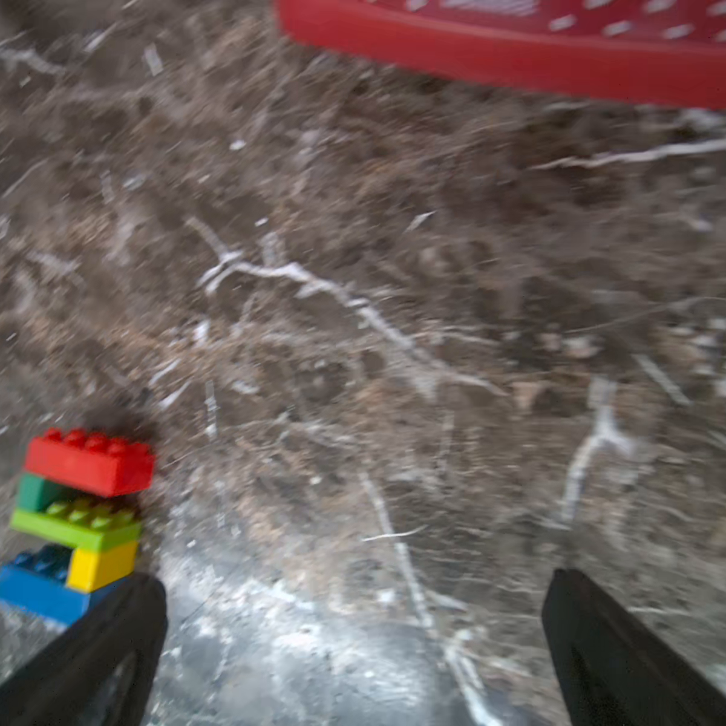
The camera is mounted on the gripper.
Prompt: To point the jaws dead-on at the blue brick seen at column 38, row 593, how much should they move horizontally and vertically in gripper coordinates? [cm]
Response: You'd move 17.9 centimetres to the left and 12.2 centimetres down.

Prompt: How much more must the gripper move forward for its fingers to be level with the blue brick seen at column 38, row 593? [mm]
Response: Close to 85 millimetres.

